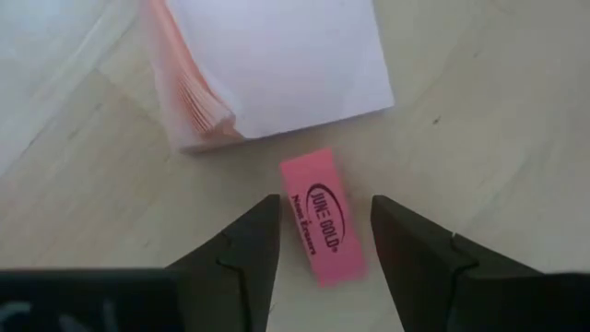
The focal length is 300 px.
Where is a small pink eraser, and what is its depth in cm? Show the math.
Pixel: (310, 174)
Endpoints: (304, 156), (343, 280)
Size in the image = sqrt((343 - 304)^2 + (280 - 156)^2) = 130 px
Physical size ≈ 4.6 cm
Distance = focal length * physical size / size in the image = 300 * 4.6 / 130 = 10.6 cm
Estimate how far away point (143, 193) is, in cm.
10.9
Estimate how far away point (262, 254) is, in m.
0.086
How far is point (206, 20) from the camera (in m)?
0.090
